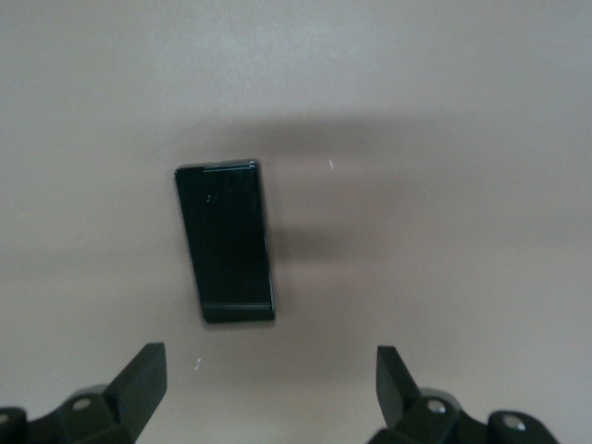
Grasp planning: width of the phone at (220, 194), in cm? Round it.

7 cm

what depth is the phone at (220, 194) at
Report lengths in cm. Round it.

30 cm

